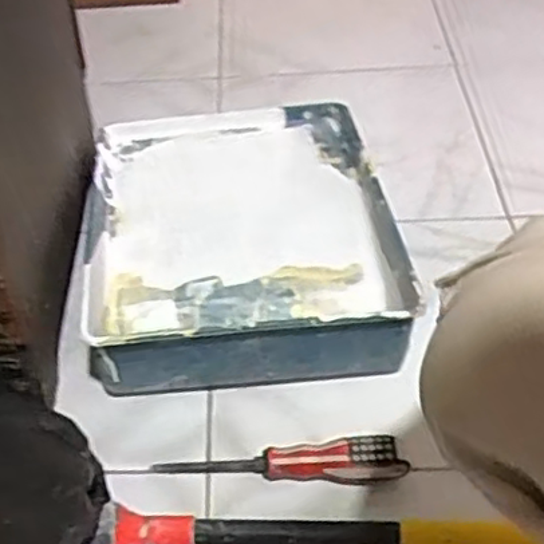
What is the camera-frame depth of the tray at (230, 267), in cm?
77.9
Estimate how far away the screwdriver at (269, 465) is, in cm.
63.2
